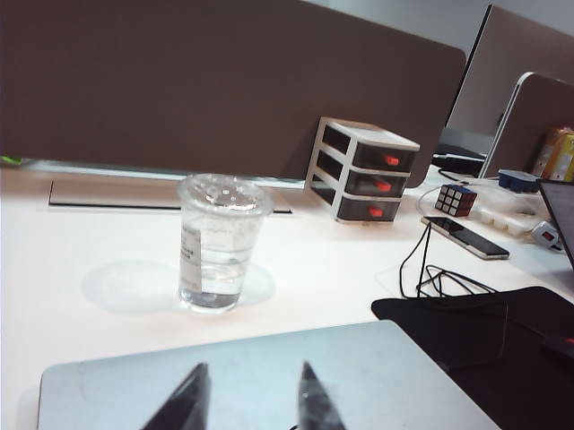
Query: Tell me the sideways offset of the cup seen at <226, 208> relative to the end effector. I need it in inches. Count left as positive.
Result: +2.1
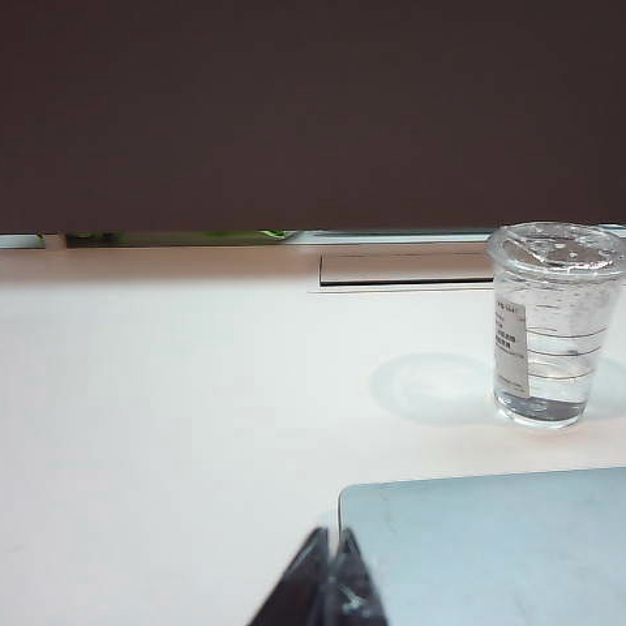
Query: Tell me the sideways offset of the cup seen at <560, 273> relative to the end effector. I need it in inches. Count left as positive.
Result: -4.2
